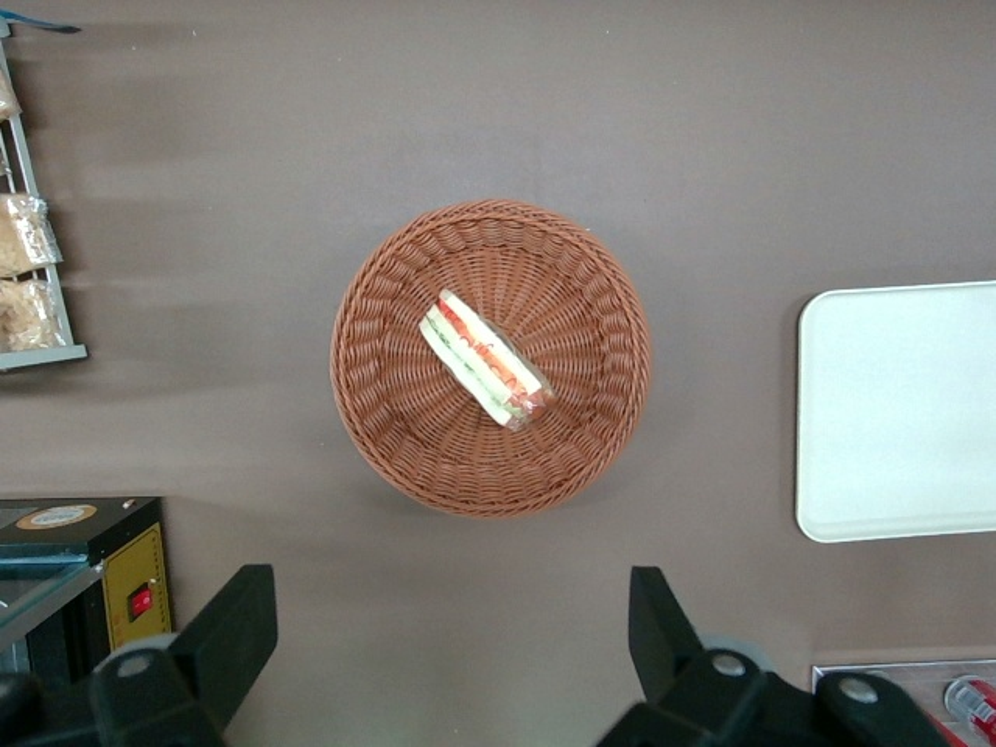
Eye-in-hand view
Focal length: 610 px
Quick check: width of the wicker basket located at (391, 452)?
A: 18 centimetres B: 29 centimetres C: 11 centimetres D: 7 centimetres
B: 29 centimetres
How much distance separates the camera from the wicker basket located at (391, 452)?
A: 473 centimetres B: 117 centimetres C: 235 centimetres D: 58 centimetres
D: 58 centimetres
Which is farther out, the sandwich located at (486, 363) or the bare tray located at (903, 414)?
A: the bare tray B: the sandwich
A: the bare tray
